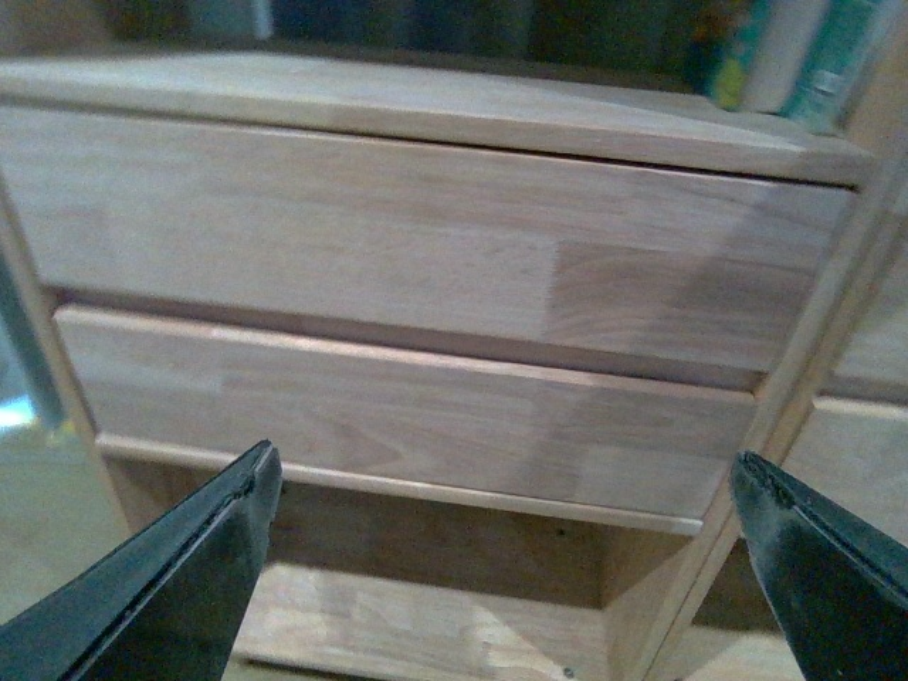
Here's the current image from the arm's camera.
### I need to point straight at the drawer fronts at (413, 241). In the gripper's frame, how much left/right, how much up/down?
3.5 cm to the left, 5.9 cm down

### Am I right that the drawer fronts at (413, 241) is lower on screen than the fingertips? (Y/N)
N

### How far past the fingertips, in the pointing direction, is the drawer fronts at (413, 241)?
~28.9 cm

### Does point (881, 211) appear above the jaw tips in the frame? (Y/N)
Y

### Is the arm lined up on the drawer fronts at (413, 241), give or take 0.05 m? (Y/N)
N

